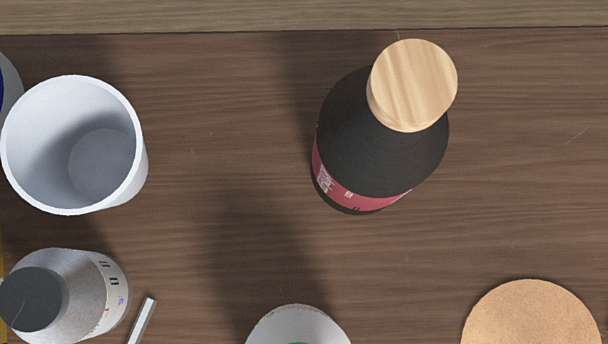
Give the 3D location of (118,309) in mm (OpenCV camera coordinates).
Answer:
(-104, 78, 469)

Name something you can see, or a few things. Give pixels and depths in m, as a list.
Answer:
- bottle [383,127]: 0.309 m

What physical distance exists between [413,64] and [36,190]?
24.3cm

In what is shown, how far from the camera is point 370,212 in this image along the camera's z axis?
495 millimetres

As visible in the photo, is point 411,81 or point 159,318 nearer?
point 411,81

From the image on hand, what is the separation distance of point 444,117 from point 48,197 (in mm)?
218

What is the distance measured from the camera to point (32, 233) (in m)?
0.508

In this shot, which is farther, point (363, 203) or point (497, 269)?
point (497, 269)

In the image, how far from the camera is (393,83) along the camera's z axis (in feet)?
0.942

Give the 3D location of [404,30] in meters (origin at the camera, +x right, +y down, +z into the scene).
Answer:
(0.063, -0.090, 0.528)

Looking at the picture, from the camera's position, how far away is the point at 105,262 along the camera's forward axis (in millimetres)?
462

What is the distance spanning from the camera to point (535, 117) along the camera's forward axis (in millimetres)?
522

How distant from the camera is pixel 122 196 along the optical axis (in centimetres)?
45.2

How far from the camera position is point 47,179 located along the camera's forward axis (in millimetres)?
472

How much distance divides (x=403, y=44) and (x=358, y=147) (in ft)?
0.229

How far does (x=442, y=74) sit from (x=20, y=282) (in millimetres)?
220

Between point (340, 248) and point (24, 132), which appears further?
point (340, 248)

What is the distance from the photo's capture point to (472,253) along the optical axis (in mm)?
511
